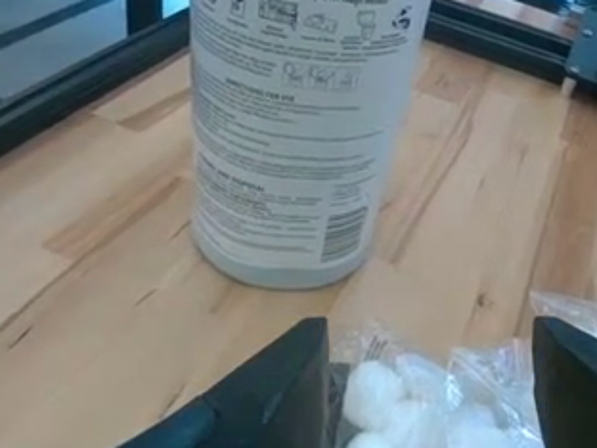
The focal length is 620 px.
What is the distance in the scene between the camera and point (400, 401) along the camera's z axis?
0.765 ft

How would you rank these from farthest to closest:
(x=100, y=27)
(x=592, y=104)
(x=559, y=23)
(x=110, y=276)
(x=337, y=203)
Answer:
(x=100, y=27) → (x=559, y=23) → (x=592, y=104) → (x=110, y=276) → (x=337, y=203)

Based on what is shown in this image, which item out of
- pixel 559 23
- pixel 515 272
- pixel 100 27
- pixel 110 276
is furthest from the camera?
pixel 100 27

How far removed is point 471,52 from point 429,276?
12.95 inches

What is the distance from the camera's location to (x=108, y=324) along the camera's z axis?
316 mm

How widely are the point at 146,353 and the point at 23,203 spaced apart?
0.132 meters

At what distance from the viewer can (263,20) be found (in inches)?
9.65

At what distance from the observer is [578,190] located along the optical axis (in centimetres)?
44.7

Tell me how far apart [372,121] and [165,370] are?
0.150 metres

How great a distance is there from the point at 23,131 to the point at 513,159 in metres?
0.342

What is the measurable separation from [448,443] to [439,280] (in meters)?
0.151

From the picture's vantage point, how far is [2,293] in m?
0.325

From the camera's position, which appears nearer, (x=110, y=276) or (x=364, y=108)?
(x=364, y=108)

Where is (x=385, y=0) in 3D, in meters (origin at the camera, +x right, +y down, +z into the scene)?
(0.035, -0.087, 0.242)

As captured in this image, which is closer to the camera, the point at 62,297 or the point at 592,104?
the point at 62,297

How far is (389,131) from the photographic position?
0.294m

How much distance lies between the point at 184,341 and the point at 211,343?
0.51 inches

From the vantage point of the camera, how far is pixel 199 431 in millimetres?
66

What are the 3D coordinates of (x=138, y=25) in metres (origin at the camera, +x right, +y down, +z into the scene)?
(-0.146, -0.184, 0.605)

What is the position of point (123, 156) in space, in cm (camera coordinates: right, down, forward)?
(-11.1, -4.4, 41.9)

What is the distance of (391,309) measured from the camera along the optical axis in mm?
339

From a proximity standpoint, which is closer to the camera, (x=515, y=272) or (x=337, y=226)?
(x=337, y=226)

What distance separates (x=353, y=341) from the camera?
320 mm
